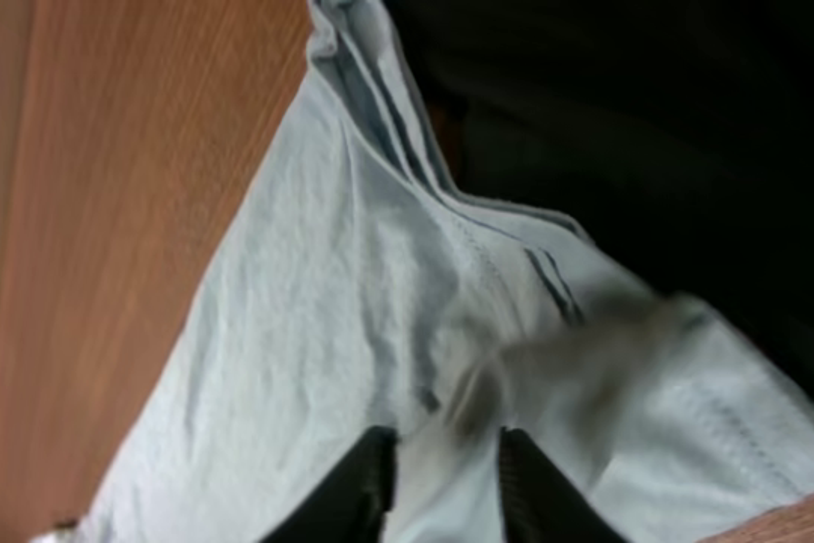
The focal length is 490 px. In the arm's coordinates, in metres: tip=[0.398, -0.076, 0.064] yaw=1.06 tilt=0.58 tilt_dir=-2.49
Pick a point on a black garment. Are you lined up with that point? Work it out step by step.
Black garment: at (713, 122)
Spot straight below the gripper: (567, 339)
Error right in the image ≈ 0.035 m
Error up in the image ≈ 0.065 m
Image right, in the arm's axes = (cos(yaw), sin(yaw)) = (cos(1.06), sin(1.06)) = (0.489, 0.872)
Image up, in the arm's axes = (-sin(yaw), cos(yaw)) = (-0.872, 0.489)
Move = error right × image right + error up × image up = 0.035 × (0.489, 0.872) + 0.065 × (-0.872, 0.489) = (-0.040, 0.062) m
New position = tip + move = (0.398, -0.076) + (-0.040, 0.062) = (0.358, -0.014) m
Distance to move = √((-0.040)² + 0.062²) = 0.074 m
Lined up (within 0.02 m)? 0.074 ≥ 0.02, so no
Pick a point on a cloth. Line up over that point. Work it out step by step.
Cloth: at (385, 284)
Spot straight below the gripper: (567, 339)
Error right in the image ≈ -0.074 m
Error up in the image ≈ 0.009 m
Image right, in the arm's axes = (cos(yaw), sin(yaw)) = (cos(1.06), sin(1.06)) = (0.489, 0.872)
Image up, in the arm's axes = (-sin(yaw), cos(yaw)) = (-0.872, 0.489)
Move = error right × image right + error up × image up = -0.074 × (0.489, 0.872) + 0.009 × (-0.872, 0.489) = (-0.044, -0.060) m
New position = tip + move = (0.398, -0.076) + (-0.044, -0.060) = (0.354, -0.136) m
Distance to move = √((-0.044)² + (-0.060)²) = 0.074 m
Lined up before moving (within 0.02 m)? 0.074 ≥ 0.02, so no
